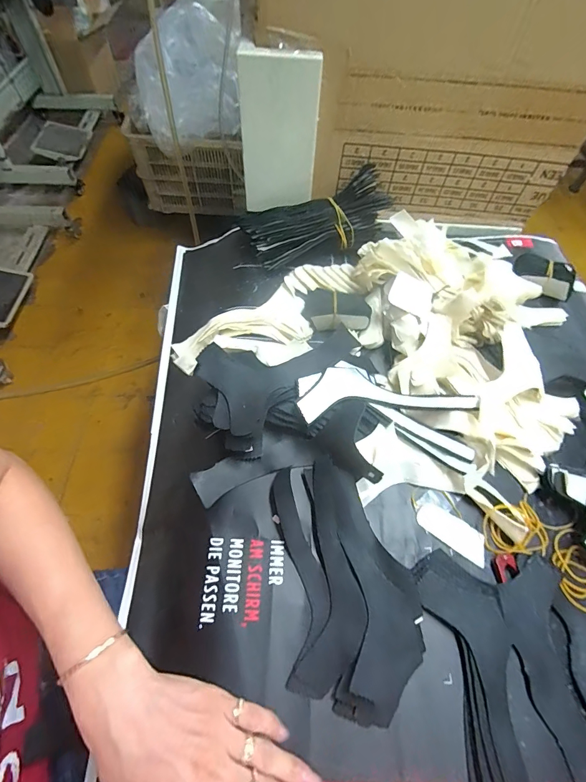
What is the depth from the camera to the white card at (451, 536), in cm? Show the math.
Opposite edges: (417, 508), (484, 553)
True size across the view ≈ 7.8 cm
Apparent size = √((484 - 417)² + (553 - 508)²) = 81 px
Focal length ≈ 370 px
Depth = focal length × true size / apparent size = 370 × 7.8 / 81 = 35.6 cm
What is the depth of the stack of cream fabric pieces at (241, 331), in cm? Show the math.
Opposite edges: (174, 364), (304, 301)
True size across the view ≈ 18.0 cm
Apparent size = √((304 - 174)² + (364 - 301)²) = 144 px
Depth = focal length × true size / apparent size = 370 × 18.0 / 144 = 46.2 cm
